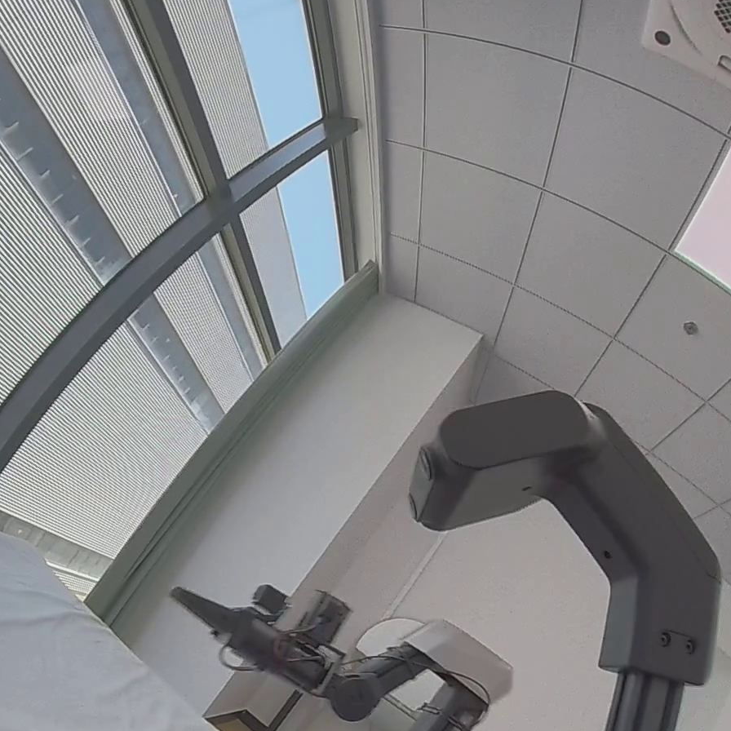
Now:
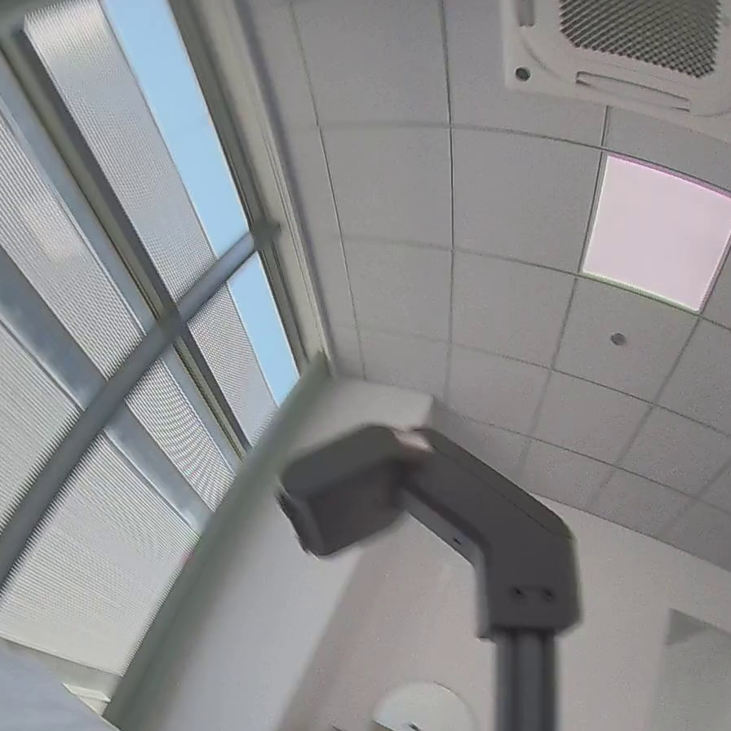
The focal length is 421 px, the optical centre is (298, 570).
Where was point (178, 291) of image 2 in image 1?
[231, 173]
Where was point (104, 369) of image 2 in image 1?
[132, 248]
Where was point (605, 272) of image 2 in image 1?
[697, 259]
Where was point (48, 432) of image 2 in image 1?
[69, 303]
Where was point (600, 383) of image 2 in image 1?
[657, 367]
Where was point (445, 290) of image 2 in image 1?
[523, 229]
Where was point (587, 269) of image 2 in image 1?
[679, 249]
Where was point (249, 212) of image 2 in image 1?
[325, 102]
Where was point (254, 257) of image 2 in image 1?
[320, 150]
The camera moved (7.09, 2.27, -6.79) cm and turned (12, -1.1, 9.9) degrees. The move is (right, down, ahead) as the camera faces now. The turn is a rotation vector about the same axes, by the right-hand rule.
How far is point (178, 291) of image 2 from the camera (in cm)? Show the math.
Match in image 1: (231, 173)
Lens distortion: too large to triangulate
Depth by eye ~ 179.9 cm
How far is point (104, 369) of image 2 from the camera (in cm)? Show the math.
Match in image 1: (132, 248)
Lens distortion: too large to triangulate
Depth by eye ~ 166.1 cm
